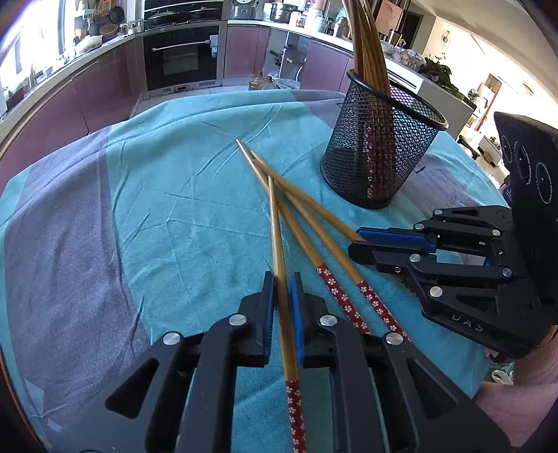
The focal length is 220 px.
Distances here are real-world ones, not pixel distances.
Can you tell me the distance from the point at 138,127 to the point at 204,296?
209 millimetres

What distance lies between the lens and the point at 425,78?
0.563 meters

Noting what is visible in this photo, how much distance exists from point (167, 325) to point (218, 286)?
41 millimetres

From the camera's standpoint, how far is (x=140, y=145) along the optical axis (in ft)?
0.556

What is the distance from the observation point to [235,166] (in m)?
0.176

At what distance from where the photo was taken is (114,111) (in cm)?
98.3

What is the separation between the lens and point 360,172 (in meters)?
0.151

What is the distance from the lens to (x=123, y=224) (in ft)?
0.422

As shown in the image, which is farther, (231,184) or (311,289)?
(231,184)

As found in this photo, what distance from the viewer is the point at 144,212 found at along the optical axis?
0.453ft

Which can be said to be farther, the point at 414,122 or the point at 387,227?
the point at 387,227

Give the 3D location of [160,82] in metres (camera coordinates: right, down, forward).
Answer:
(-1.260, -1.484, 1.595)

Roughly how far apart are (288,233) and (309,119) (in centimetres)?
16.9

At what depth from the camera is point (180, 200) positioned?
5.86 inches

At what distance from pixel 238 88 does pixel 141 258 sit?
2.383 meters

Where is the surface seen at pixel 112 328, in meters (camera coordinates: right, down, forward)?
(-0.105, 0.064, 0.091)

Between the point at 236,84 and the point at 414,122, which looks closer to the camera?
the point at 414,122

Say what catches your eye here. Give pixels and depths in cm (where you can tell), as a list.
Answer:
- mesh holder (379,147)
- table (156,209): 14.1 cm
